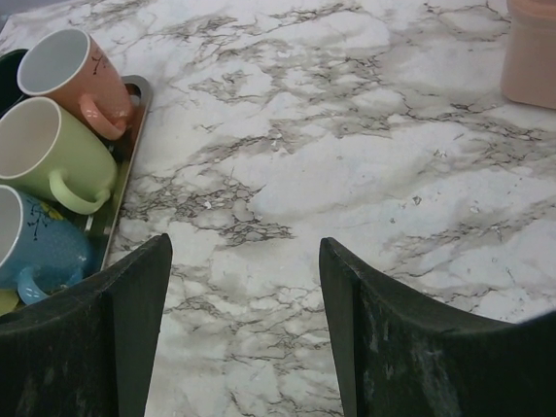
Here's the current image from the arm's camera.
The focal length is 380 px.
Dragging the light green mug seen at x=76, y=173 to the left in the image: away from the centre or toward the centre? away from the centre
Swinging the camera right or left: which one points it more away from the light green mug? right
